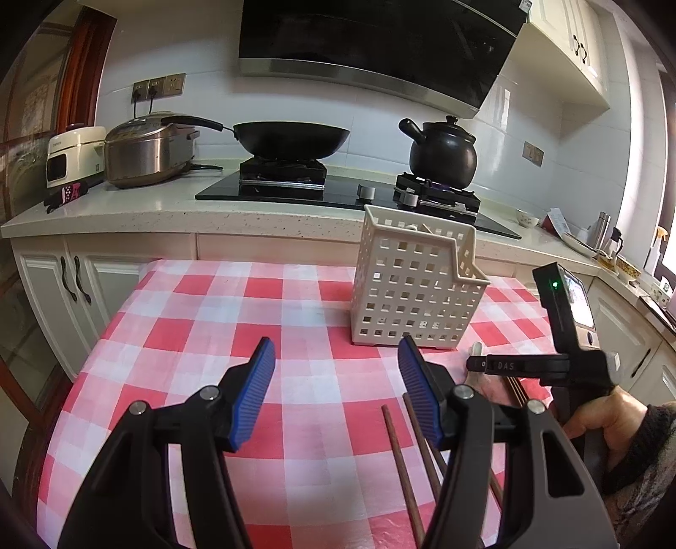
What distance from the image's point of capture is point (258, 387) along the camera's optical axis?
95 millimetres

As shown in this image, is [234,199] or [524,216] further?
[524,216]

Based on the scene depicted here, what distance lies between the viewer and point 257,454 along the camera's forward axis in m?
0.167

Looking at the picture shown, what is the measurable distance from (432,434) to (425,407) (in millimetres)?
13

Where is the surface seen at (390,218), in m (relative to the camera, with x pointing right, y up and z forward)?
(0.064, 0.072, 0.304)

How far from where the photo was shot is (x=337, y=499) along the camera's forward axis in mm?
142

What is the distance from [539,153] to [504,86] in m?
0.427

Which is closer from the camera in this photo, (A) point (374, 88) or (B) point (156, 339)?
(B) point (156, 339)

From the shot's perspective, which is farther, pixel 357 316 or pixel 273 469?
pixel 357 316

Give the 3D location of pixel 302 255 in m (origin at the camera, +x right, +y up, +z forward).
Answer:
(-0.061, 0.040, 0.455)

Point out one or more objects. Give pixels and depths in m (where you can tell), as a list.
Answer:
- black clay pot (441, 154): 0.624 m
- red-and-white checked tablecloth (253, 321): 0.313 m
- black wok (291, 137): 0.519 m
- steel cooker (147, 150): 0.484 m
- white appliance (71, 154)
- cream perforated utensil basket (412, 287): 0.261 m

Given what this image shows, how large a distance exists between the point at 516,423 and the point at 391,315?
0.716ft

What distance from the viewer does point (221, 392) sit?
76 mm

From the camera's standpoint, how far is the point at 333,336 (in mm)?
311

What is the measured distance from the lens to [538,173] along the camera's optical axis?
1.032 m

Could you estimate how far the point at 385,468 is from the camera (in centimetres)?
16.9

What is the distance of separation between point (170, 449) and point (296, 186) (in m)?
0.572

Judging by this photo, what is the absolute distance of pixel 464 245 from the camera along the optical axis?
31.4cm
